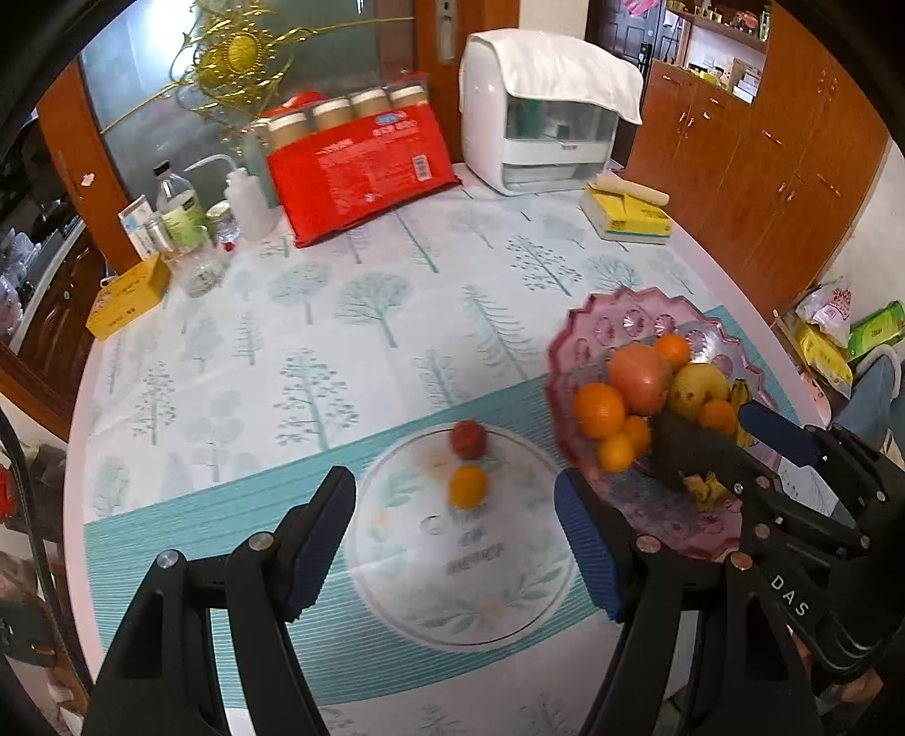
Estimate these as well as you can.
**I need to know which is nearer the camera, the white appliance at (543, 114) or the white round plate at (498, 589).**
The white round plate

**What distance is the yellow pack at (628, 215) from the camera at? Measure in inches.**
17.4 in

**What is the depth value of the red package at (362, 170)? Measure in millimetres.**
425 mm

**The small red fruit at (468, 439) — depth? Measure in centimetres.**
28.9 cm

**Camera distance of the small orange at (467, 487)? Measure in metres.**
0.270 m

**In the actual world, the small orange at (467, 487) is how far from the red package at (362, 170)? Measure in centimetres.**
44.3 cm

